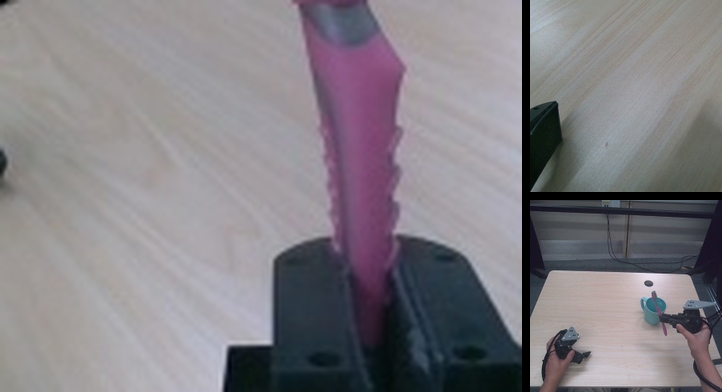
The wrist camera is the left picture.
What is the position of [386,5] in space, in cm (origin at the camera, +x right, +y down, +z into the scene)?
(7.6, -11.3, 47.4)

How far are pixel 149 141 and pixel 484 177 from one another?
179 millimetres

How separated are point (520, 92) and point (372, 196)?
30.9cm

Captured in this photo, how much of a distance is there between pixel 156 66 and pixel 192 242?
0.167m

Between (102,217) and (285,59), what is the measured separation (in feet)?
0.477

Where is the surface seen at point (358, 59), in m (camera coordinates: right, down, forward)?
(0.011, -0.016, 0.091)

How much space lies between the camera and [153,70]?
0.482m

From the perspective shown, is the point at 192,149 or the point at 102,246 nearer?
the point at 102,246

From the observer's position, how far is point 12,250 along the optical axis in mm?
381

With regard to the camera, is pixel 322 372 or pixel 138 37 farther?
pixel 138 37

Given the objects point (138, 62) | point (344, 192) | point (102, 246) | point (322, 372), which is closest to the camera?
point (322, 372)

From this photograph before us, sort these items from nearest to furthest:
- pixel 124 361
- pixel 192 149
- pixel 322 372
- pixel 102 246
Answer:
1. pixel 322 372
2. pixel 124 361
3. pixel 102 246
4. pixel 192 149

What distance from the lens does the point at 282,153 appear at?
15.30 inches

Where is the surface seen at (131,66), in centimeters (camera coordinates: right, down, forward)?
(-7.9, -7.9, 49.4)

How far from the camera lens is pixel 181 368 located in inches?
11.76

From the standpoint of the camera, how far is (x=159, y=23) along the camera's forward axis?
0.526 m

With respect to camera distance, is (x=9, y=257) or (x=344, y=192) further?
(x=9, y=257)

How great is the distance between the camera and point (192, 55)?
483 millimetres

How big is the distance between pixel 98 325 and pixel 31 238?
0.079 meters

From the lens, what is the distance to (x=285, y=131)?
40.1 centimetres

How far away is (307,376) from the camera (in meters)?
0.075

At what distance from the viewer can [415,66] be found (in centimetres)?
41.7

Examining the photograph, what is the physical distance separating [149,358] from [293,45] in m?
0.227
